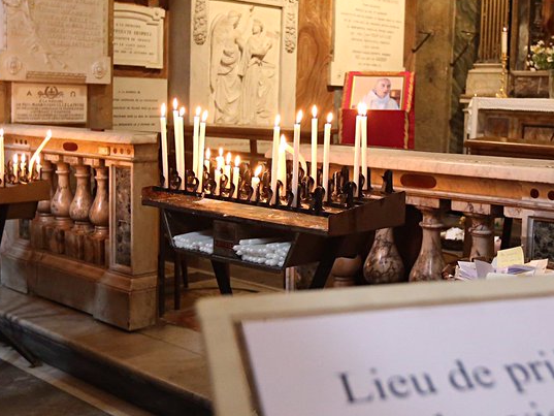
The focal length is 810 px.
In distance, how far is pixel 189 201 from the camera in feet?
10.2

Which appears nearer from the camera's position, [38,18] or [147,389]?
[147,389]

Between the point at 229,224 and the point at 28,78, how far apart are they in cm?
327

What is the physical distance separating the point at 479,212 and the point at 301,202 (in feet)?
2.53

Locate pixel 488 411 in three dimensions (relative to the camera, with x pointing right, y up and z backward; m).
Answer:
(0.20, -0.19, -0.78)

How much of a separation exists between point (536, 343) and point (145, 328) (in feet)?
12.0

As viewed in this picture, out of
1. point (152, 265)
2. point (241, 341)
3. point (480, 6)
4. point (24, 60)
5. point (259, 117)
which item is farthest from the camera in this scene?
point (480, 6)

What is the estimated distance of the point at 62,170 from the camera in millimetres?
4926

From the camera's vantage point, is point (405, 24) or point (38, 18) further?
point (405, 24)

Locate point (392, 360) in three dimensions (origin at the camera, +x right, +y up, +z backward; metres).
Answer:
(0.11, -0.15, -0.80)

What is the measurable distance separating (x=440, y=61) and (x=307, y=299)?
31.5ft

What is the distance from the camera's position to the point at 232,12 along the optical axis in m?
7.51

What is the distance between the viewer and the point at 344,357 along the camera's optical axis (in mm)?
790

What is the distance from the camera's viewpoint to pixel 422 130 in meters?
10.1

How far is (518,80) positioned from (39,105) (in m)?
5.41

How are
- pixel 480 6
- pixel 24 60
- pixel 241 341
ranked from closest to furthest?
1. pixel 241 341
2. pixel 24 60
3. pixel 480 6

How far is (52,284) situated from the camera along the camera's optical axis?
488cm

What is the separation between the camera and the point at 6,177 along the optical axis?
14.5 ft

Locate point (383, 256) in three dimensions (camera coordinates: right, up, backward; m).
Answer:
(0.46, -0.21, -3.49)

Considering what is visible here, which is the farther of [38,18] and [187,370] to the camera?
[38,18]

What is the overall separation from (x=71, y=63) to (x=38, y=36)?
0.33 m

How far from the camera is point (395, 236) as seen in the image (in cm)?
362

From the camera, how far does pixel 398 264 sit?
3.48 metres
